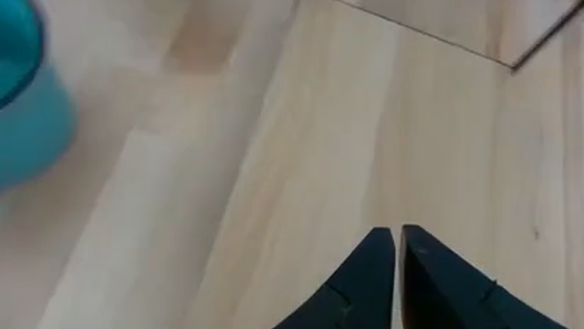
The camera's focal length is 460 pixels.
does the camera sit more than 20cm from point 384,51
(yes/no)
=> yes
I want to know how far point 163,244 is from the camera. Answer in centimeters.
=> 33.4cm
Estimate the distance between the camera and point 160,255. Answer in centimeters.
=> 33.1cm
What distance separates point 121,151 from point 420,146 in centimeters?
=> 22.4cm
